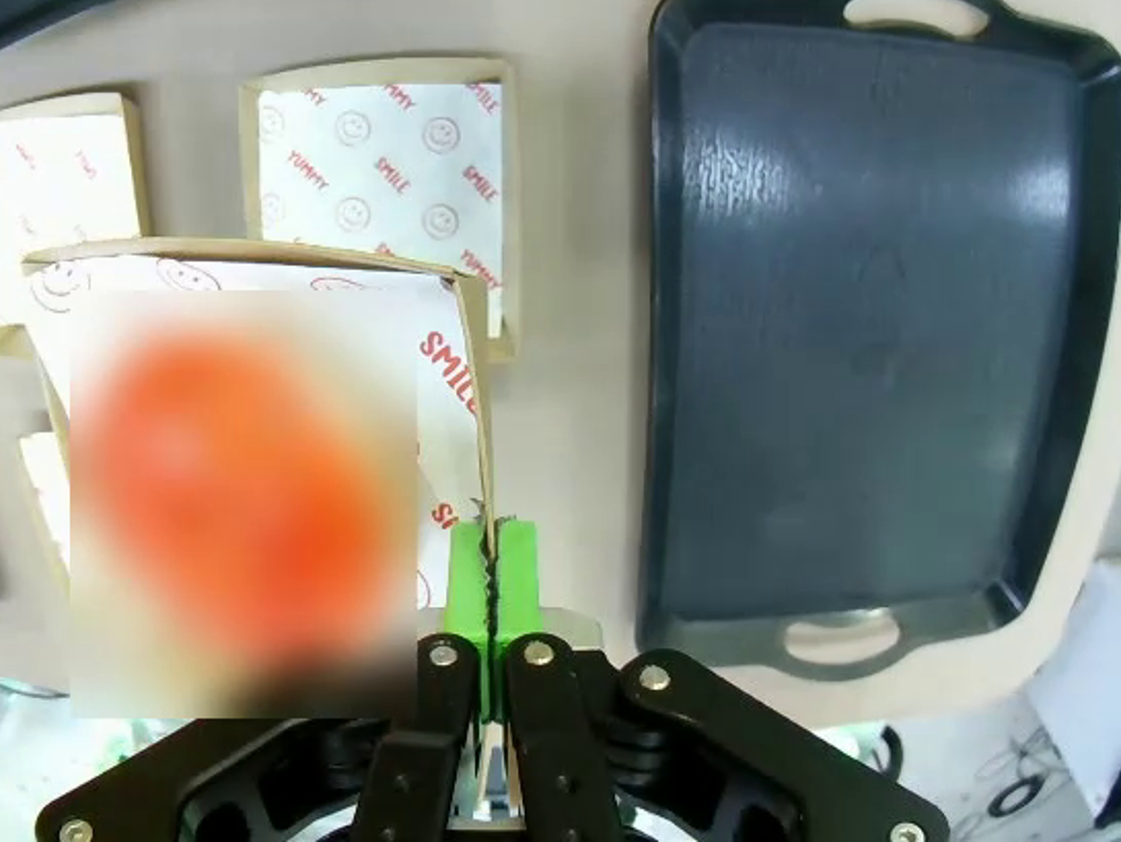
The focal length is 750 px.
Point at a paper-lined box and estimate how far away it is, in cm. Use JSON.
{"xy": [387, 157], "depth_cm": 36.5}
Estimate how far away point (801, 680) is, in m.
0.467
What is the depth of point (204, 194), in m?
0.379
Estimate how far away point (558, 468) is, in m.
0.420
